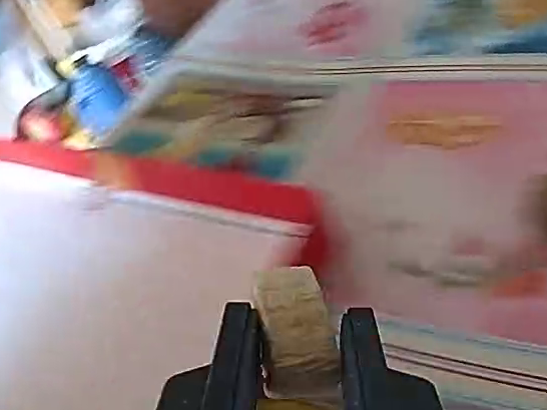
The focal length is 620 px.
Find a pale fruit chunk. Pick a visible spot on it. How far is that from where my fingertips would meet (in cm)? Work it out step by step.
Where the fingertips would meet: at (304, 333), depth ≈ 12.9 cm
Pale fruit chunk: at (297, 333), depth ≈ 11.6 cm
Forward = object depth - fingertip depth = 11.6 - 12.9 = -1.3 cm
Right of the fingertips ≈ -0.1 cm
Down from the fingertips ≈ -0.4 cm
Distance = √(forward² + right² + down²) = √((-1.3)² + (-0.1)² + (-0.4)²) = 1.4 cm
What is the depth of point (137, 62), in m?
1.664
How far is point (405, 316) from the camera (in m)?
0.206
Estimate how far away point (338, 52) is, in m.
0.349
